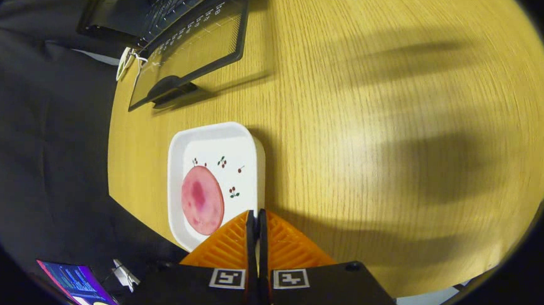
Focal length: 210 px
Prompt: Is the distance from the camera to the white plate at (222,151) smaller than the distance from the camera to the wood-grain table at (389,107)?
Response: no

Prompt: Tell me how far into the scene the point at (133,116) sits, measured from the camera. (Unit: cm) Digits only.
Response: 39

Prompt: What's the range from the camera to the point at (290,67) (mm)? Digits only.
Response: 166

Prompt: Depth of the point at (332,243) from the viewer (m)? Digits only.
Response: 0.15

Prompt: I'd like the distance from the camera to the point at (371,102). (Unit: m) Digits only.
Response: 0.13

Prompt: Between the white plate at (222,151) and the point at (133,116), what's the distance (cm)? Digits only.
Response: 34

